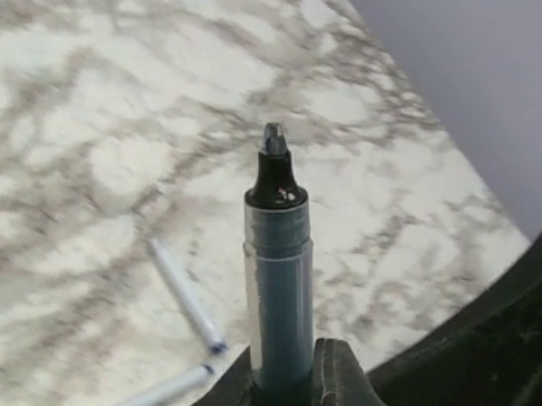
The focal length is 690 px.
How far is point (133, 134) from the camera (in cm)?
45.6
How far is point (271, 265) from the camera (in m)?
0.099
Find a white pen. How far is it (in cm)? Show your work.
Position in the image: (175, 277)
Edge pixels: (153, 238), (219, 352)
Size in pixels = √((219 - 153)² + (352 - 238)²) = 132 px
Actual size ≈ 8.2 cm
Depth = focal length · actual size / size in pixels = 690 · 8.2 / 132 = 42.9 cm
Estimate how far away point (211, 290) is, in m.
0.434
